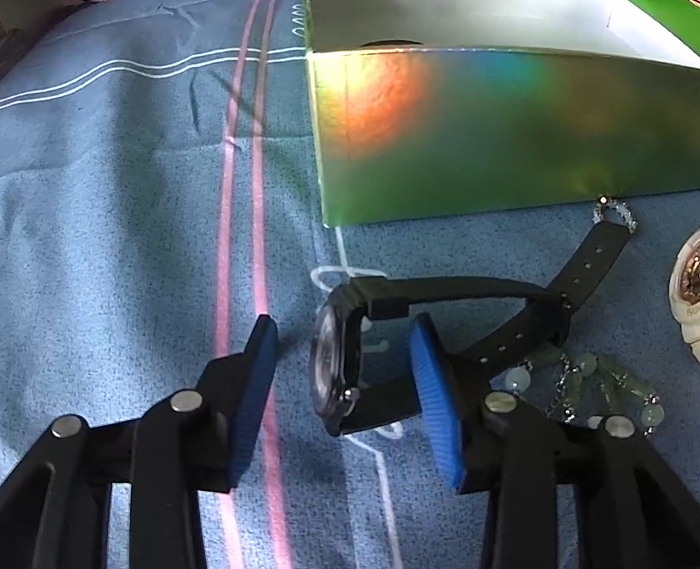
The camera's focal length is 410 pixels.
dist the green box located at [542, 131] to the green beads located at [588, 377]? around 85 mm
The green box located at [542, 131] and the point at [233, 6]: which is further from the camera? the point at [233, 6]
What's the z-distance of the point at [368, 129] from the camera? around 114 mm
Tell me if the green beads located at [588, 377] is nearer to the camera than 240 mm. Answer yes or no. yes
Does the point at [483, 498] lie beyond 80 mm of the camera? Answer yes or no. yes
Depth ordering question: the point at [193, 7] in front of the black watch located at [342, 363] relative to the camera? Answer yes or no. no
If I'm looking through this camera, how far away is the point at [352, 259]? around 150 mm
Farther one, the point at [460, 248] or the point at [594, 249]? the point at [460, 248]
